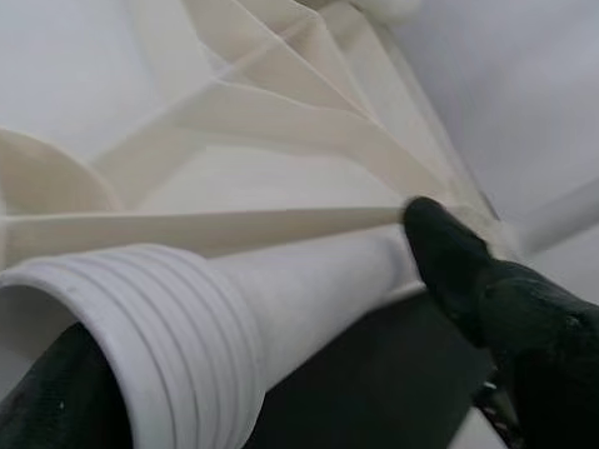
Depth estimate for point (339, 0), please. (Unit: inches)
19 in.
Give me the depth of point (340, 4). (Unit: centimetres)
48 cm.
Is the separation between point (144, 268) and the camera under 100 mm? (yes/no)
Yes.
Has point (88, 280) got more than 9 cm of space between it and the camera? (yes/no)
No.
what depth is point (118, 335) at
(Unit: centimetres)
6 cm.
